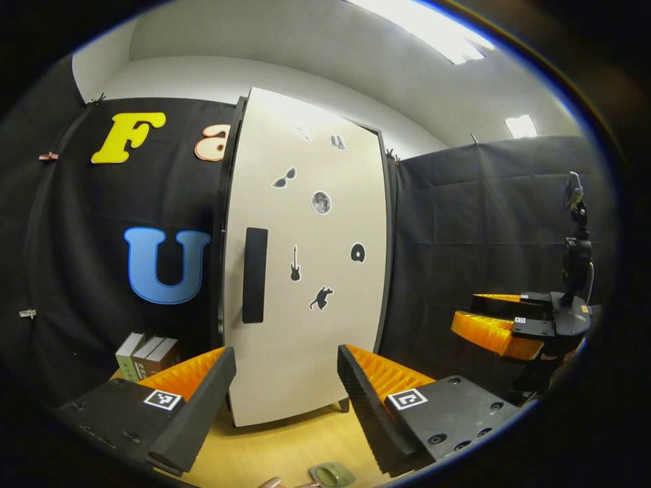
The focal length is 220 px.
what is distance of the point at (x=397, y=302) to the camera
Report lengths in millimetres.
1320 mm
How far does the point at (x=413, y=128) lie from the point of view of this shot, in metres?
1.748 m
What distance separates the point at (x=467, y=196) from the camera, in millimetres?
1029 mm
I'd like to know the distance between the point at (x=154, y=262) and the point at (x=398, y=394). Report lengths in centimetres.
84.0 cm
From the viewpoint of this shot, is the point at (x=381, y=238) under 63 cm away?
Yes
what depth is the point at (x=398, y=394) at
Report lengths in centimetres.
7.3 cm
